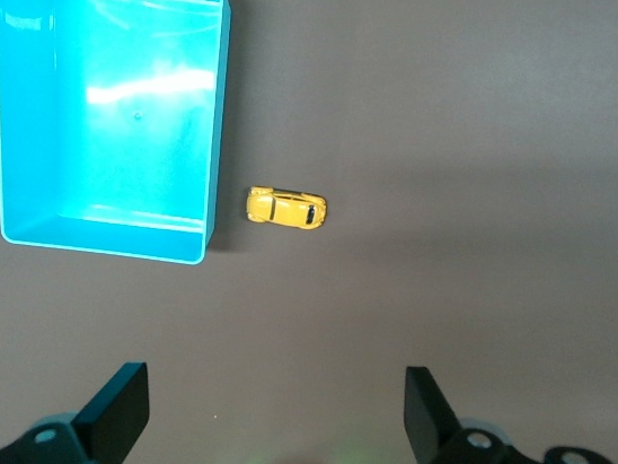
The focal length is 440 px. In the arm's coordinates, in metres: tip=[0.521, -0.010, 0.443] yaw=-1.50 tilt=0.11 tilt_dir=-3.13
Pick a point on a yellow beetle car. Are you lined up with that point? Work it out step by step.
Yellow beetle car: pixel (292, 209)
Where the gripper would land: (298, 212)
Offset right in the image ≈ -0.009 m
Offset up in the image ≈ 0.004 m
Image right, in the arm's axes = (cos(yaw), sin(yaw)) = (cos(-1.50), sin(-1.50)) = (0.071, -0.997)
Image up, in the arm's axes = (-sin(yaw), cos(yaw)) = (0.997, 0.071)
Move = offset right · image right + offset up · image up = -0.009 · (0.071, -0.997) + 0.004 · (0.997, 0.071) = (0.003, 0.009) m
Target = tip + move = (0.521, -0.010) + (0.003, 0.009) = (0.524, -0.001) m
Length of the move = √(0.003² + 0.009²) = 0.009 m
Lined up (within 0.02 m)? 0.009 < 0.02, so yes
